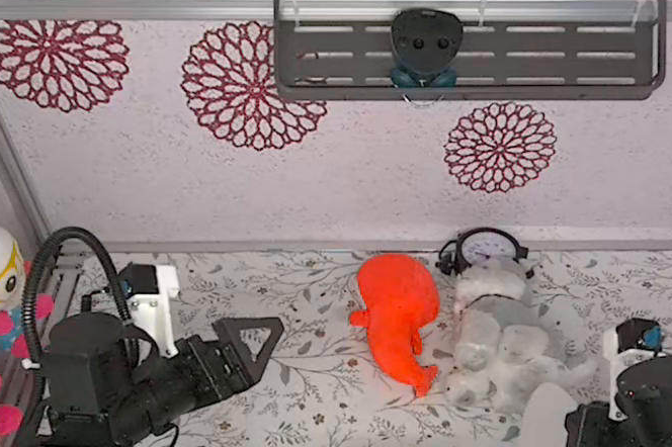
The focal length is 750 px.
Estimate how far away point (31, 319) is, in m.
0.565
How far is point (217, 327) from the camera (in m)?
0.677
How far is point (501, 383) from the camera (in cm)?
100.9
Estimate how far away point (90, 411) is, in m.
0.586
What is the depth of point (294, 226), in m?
1.258
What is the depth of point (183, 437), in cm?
101.9
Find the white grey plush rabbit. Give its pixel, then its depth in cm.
(504, 355), 96.9 cm
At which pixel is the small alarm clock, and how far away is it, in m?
(473, 245), 1.216 m
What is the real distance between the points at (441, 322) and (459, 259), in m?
0.114
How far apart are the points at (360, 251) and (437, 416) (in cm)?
33.8
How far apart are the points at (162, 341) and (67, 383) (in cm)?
11.9
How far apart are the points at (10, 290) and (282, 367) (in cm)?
37.3
